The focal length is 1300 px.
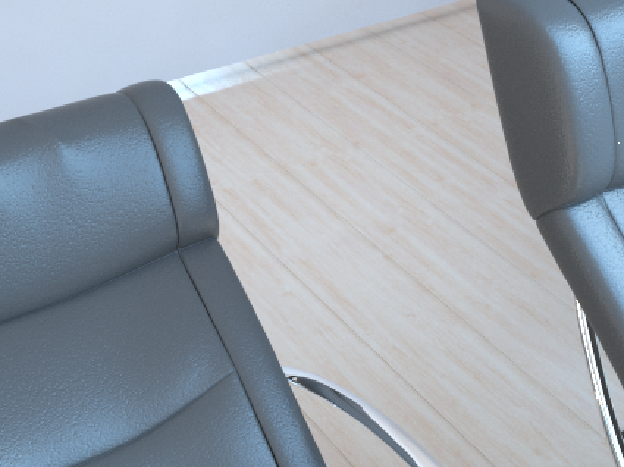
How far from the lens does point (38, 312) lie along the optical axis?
2.09 meters

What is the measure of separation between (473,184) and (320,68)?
0.89 meters

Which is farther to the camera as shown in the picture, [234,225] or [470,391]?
[234,225]

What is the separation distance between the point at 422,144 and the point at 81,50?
3.61ft

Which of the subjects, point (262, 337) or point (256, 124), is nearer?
point (262, 337)

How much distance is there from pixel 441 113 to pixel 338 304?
3.46ft

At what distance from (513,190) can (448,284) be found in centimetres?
50

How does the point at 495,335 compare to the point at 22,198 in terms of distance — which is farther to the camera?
the point at 495,335

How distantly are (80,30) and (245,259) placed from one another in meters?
1.04

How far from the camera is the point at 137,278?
215 cm

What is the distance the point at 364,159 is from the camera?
388 cm

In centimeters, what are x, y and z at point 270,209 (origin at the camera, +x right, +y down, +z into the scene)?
(-12, -7, 366)

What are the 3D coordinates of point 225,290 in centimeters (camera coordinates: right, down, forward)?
(-14, 9, 215)

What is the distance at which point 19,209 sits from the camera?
2056 mm

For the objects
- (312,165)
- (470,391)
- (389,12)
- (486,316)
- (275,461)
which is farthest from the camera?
(389,12)

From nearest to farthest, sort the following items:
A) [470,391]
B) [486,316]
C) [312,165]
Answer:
1. [470,391]
2. [486,316]
3. [312,165]

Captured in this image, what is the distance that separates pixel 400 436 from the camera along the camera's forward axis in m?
1.89

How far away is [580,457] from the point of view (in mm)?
2805

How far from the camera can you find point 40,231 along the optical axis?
207cm

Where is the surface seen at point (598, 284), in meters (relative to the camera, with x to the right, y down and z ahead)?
(0.39, 0.07, 1.79)

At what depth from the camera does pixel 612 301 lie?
5.85ft

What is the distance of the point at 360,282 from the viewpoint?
11.0 ft

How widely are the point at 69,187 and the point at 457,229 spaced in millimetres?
1653
